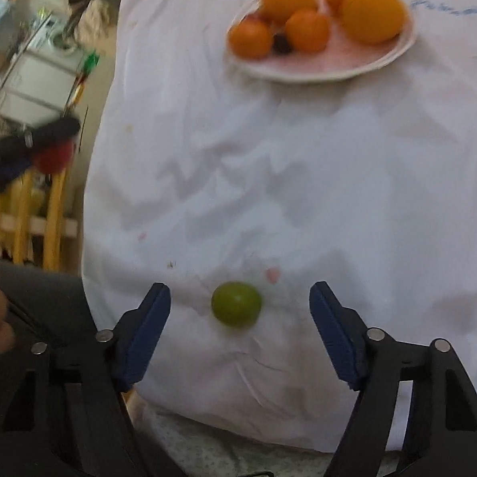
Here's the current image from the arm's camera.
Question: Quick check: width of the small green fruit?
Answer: 32 mm

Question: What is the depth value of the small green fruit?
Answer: 144 mm

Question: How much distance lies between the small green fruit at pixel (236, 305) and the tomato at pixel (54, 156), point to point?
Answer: 147 mm

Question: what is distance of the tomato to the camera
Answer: 117 mm

